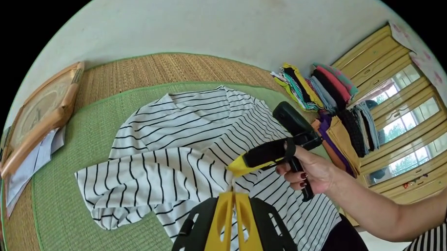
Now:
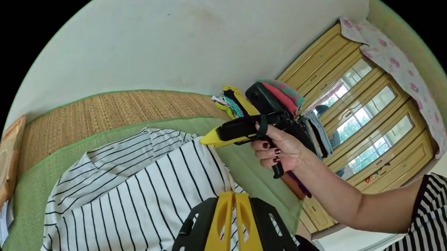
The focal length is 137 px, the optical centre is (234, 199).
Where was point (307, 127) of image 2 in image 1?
[358, 118]
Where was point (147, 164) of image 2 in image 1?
[225, 115]
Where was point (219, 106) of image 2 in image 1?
[278, 82]
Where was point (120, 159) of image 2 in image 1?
[201, 106]
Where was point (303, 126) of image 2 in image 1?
[355, 116]
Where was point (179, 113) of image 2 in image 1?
[246, 80]
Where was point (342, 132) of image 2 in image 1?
[388, 132]
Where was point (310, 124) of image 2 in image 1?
[361, 115]
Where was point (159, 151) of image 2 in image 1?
[235, 107]
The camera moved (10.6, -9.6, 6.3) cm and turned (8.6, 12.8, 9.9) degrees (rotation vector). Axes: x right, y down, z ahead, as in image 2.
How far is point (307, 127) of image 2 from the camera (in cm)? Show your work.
Match in image 1: (358, 118)
Lens distortion: too large to triangulate
Depth ≈ 101.8 cm
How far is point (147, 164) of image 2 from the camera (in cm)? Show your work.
Match in image 1: (225, 115)
Lens distortion: too large to triangulate
Depth ≈ 37.2 cm
